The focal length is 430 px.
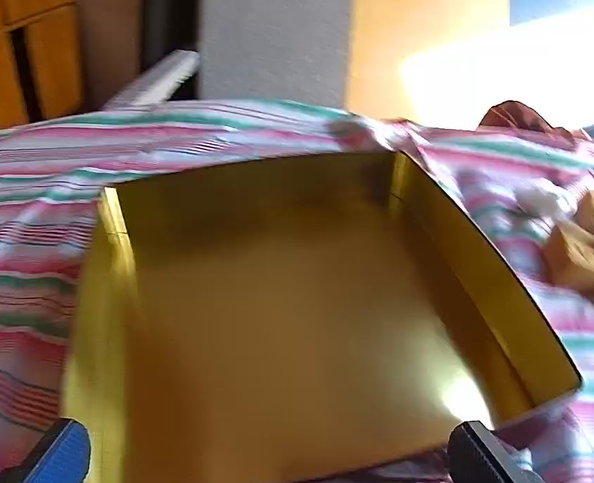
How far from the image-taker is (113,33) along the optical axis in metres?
1.22

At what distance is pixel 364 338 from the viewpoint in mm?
285

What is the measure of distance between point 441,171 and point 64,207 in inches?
16.82

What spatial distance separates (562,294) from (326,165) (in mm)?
243

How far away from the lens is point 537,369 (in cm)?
23.5

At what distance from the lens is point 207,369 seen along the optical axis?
0.26m

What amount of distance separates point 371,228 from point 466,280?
10.2cm

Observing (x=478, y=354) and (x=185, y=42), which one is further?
(x=185, y=42)

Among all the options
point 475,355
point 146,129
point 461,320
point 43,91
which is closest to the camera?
point 475,355

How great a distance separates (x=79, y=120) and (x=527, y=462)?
670 mm

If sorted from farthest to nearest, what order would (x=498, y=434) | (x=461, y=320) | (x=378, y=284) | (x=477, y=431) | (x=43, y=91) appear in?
(x=43, y=91) → (x=378, y=284) → (x=461, y=320) → (x=498, y=434) → (x=477, y=431)

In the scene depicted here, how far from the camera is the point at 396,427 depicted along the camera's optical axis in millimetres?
232

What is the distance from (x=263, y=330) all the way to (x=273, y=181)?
15.5cm

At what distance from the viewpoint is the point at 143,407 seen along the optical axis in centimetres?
23.6

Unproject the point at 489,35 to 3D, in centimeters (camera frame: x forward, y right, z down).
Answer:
(90.1, 47.5, -51.8)

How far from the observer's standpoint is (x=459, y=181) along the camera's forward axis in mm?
484

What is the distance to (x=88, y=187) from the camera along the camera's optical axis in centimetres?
44.7

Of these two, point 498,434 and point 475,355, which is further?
point 475,355

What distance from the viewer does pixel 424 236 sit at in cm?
37.1

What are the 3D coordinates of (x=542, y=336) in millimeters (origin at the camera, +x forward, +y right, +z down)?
(230, 152, 53)

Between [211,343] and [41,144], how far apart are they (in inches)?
18.21

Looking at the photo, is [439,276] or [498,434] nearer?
[498,434]

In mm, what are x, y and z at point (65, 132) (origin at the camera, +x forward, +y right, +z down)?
(557, -336, -170)
